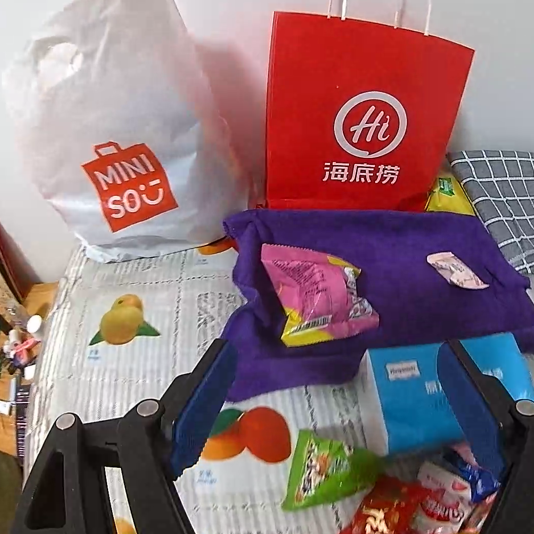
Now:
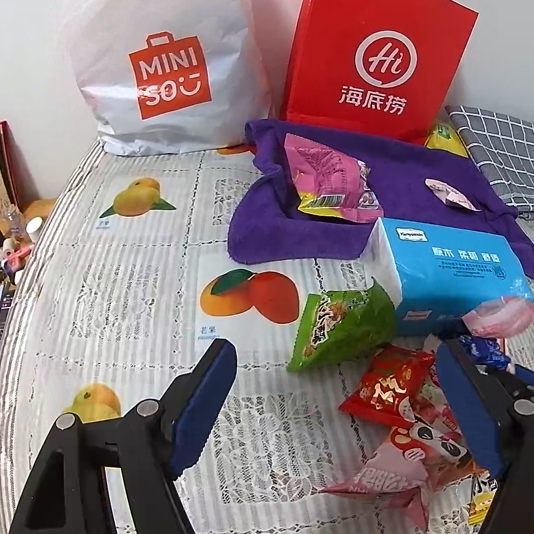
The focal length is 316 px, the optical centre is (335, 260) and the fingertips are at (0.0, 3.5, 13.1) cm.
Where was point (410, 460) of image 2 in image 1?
out of view
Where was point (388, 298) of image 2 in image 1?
[373, 456]
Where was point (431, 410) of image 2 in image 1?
out of view
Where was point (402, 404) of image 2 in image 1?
out of view
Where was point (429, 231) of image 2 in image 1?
[422, 360]
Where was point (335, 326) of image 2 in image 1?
[321, 483]
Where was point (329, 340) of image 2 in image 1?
[315, 494]
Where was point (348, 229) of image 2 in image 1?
[335, 361]
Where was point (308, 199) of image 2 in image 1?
[292, 323]
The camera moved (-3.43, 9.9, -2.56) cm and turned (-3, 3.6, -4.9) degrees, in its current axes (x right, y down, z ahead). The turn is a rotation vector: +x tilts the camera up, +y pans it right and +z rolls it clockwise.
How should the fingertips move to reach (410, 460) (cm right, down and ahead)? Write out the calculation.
Match in image 1: out of view, so can't triangulate
Depth by eye: about 14.4 cm
Right of the camera: about 4.1 cm
Down from the camera: about 10.9 cm
Offset = (right, down, depth) - fingertips = (4.1, 10.9, 14.4) - (0.0, 3.5, 13.1) = (4.1, 7.4, 1.3) cm
Between the fingers? no
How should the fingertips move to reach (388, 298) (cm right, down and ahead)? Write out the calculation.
Match in image 1: (373, 456)
Lens distortion: too large to triangulate
Depth by eye: about 21.9 cm
Right of the camera = (x - centre x) * depth / focal length = (388 - 335) * 21.9 / 316 = 3.7 cm
Down from the camera = (y - centre y) * depth / focal length = (298 - 260) * 21.9 / 316 = 2.6 cm
Offset = (right, down, depth) - fingertips = (3.7, 2.6, 21.9) - (0.0, 3.5, 13.1) = (3.7, -0.9, 8.8) cm
Between the fingers? no
